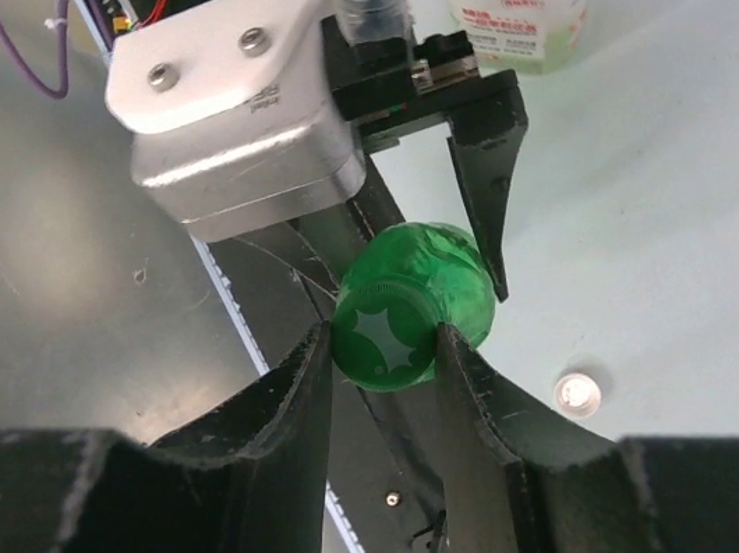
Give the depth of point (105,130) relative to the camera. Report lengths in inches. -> Around 19 inches
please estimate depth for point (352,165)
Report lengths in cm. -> Around 11 centimeters
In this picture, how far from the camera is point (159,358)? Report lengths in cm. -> Around 47 centimeters
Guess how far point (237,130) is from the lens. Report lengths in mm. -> Around 101 millimeters
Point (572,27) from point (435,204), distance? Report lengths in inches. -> Around 6 inches
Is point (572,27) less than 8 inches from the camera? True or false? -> False
